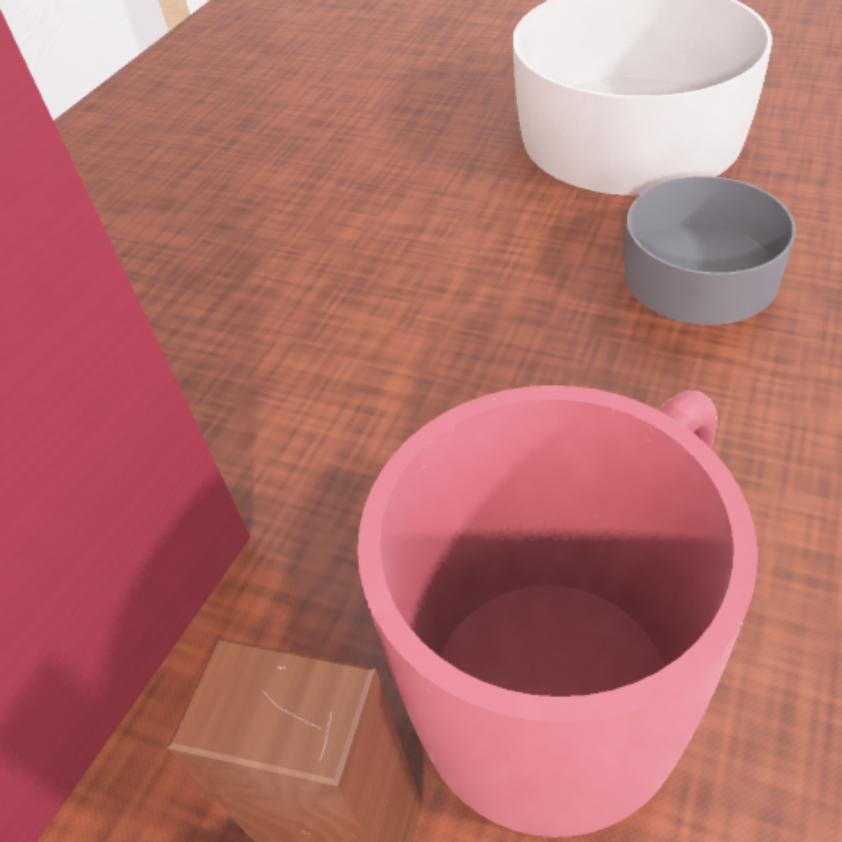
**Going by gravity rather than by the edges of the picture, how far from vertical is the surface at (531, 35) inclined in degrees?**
Roughly 1°

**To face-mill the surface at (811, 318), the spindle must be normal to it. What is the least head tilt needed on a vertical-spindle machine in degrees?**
Roughly 0°

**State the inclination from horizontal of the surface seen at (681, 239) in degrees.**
Roughly 0°

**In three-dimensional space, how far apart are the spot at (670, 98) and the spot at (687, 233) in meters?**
Roughly 0.06 meters

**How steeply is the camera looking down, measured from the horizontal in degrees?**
Roughly 48°

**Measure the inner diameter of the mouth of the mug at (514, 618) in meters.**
Roughly 0.07 meters

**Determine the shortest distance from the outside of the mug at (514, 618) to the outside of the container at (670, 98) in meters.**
Roughly 0.18 meters

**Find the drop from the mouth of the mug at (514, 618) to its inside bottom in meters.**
Roughly 0.08 meters

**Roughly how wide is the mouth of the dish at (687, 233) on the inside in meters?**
Roughly 0.06 meters

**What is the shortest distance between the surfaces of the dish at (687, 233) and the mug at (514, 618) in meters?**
Roughly 0.09 meters

